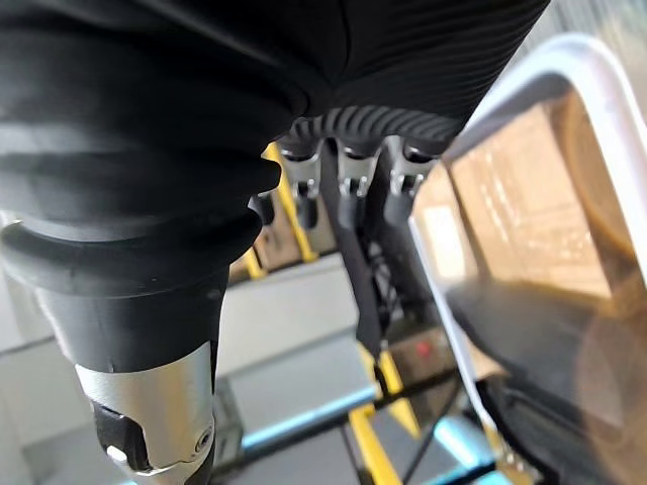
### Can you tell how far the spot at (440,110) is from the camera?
Roughly 83 millimeters from the viewpoint.

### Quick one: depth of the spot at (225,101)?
49 millimeters or so.

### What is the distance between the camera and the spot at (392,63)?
The depth is 64 millimeters.

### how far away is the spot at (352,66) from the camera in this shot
63 millimeters from the camera.

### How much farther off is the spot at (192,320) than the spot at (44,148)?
Roughly 28 millimeters farther from the camera.

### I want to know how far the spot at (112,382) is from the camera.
68 millimeters, roughly.

